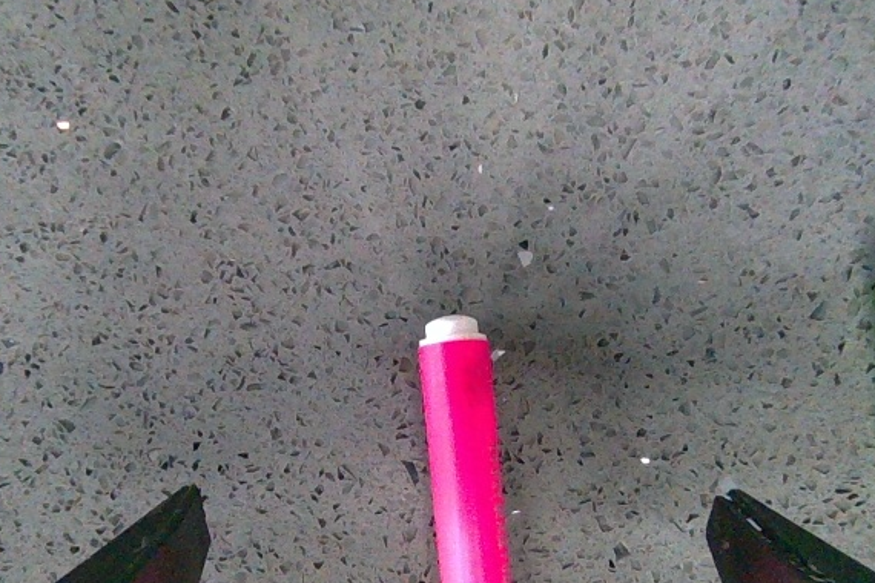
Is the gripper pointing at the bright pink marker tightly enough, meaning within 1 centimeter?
no
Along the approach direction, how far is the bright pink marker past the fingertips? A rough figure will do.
2 centimeters
